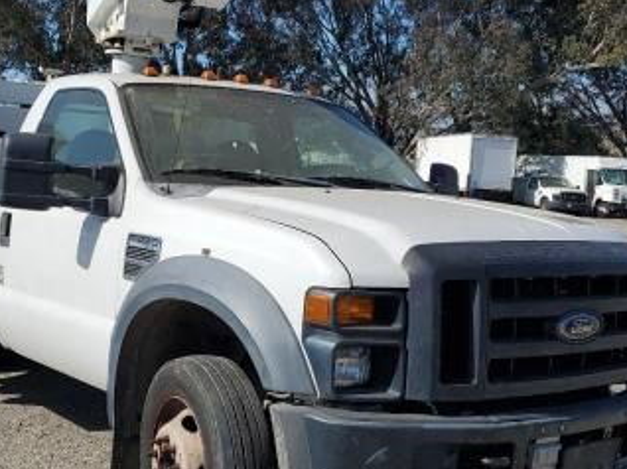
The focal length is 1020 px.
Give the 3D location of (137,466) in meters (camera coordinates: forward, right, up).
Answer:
(4.36, -0.76, -1.00)

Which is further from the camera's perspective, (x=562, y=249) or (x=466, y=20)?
(x=466, y=20)

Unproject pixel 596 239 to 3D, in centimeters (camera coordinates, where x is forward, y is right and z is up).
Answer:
(409, 110, -2)

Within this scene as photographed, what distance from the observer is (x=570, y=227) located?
4.19m

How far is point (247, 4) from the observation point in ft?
138

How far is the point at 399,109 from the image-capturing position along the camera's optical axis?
44138mm

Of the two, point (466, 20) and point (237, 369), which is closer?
point (237, 369)

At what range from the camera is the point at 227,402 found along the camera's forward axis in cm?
362

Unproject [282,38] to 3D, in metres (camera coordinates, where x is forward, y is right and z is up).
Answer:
(43.08, -1.30, 8.29)

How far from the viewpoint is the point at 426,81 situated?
42.4m

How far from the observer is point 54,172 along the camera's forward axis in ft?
14.1

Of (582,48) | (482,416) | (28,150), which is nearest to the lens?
(482,416)

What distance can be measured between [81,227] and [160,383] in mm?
1130

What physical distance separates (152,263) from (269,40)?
39.4m

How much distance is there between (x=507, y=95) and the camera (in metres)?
42.7

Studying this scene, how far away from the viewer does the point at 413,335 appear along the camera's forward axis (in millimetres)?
3444

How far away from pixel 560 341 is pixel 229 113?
208 cm

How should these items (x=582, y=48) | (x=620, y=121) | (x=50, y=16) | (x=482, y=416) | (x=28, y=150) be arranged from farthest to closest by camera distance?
(x=620, y=121) → (x=582, y=48) → (x=50, y=16) → (x=28, y=150) → (x=482, y=416)

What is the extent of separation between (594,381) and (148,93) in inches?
96.2

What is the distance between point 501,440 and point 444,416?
0.66 feet

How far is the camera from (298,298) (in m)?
3.50

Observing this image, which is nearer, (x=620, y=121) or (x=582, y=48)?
(x=582, y=48)

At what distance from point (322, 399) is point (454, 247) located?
70 cm
